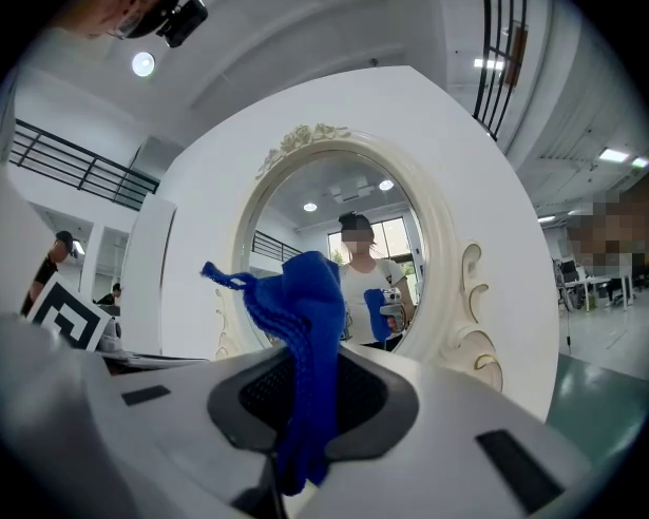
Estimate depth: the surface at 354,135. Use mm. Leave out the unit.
323

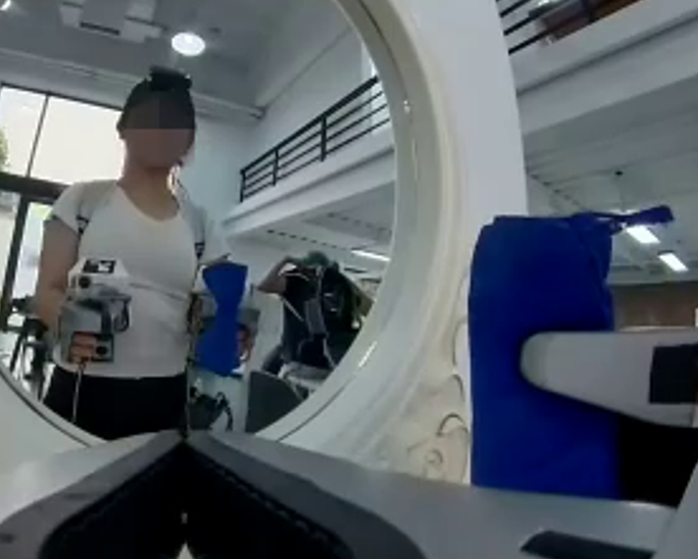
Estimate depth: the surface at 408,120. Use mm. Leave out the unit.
428

